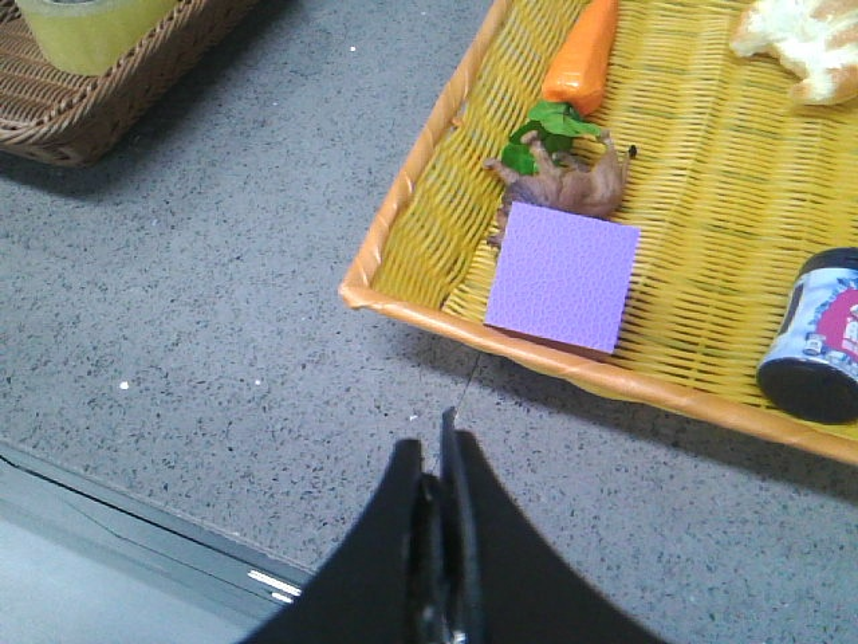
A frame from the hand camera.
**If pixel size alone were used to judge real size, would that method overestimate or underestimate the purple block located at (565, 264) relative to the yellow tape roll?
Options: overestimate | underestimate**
overestimate

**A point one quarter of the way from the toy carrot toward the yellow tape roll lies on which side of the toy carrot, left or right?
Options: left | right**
left

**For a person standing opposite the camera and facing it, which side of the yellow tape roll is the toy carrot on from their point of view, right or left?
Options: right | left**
left

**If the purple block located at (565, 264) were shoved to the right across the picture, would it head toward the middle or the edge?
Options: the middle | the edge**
the edge

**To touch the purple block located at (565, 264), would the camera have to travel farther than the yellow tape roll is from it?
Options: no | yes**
no

